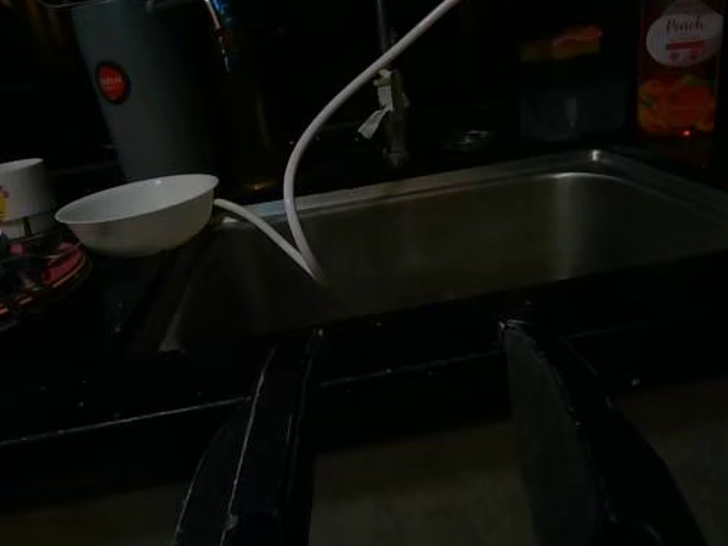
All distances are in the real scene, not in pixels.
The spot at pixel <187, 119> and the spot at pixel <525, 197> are 0.443 m apart.
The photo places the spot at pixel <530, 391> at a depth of 0.093 m.
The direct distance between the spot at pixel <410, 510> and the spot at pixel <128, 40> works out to 0.565 m.
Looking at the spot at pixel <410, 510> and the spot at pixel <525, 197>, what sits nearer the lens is the spot at pixel <410, 510>.
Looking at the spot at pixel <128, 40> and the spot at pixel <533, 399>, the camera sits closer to the spot at pixel <533, 399>.
